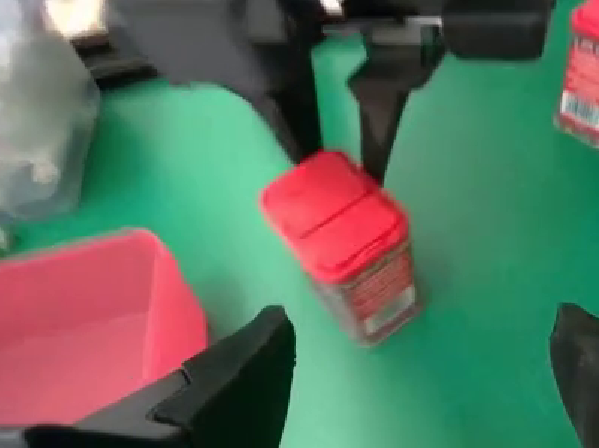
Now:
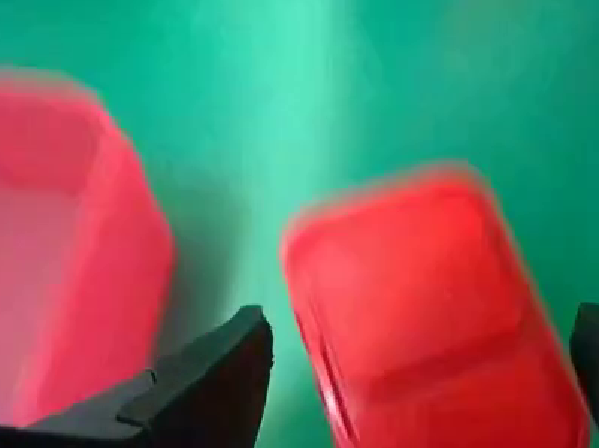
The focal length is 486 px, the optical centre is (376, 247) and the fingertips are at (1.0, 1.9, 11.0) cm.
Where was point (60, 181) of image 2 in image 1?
[132, 303]
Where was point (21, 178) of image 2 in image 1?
[109, 314]
